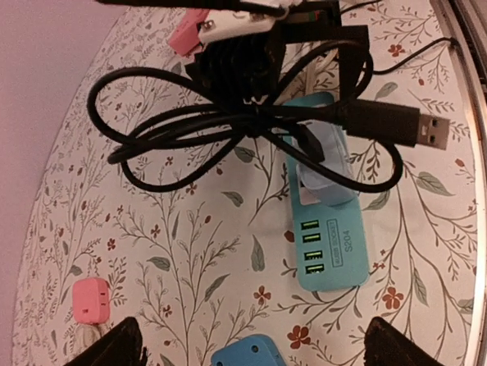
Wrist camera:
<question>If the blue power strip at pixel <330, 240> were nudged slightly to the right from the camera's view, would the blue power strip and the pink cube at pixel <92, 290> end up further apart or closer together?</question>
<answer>further apart</answer>
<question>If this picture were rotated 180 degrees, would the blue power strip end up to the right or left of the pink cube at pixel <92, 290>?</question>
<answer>left</answer>
